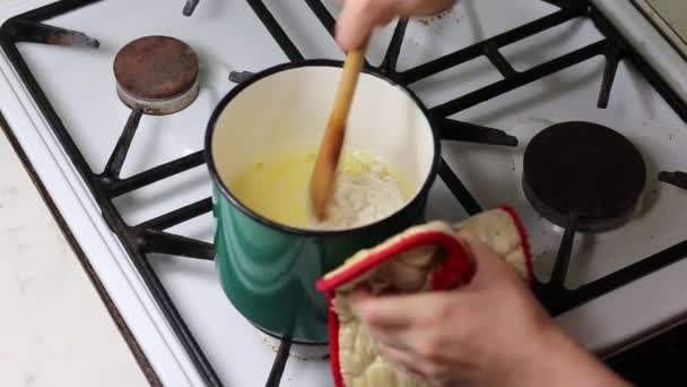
<question>How far is the green enamel saucepan at (x=285, y=123) from where the picture was taken in centimeters? Round it.</question>
<answer>100 centimetres from the camera.</answer>
<question>Looking at this photo, what's the depth of the dark burner cap at (x=583, y=174) in centimeters? Round it.</question>
<answer>Estimated at 105 centimetres.</answer>
<question>Need to know if the saucepan rim at (x=309, y=231) is further from the camera than the spot at (x=537, y=201).</question>
<answer>no</answer>
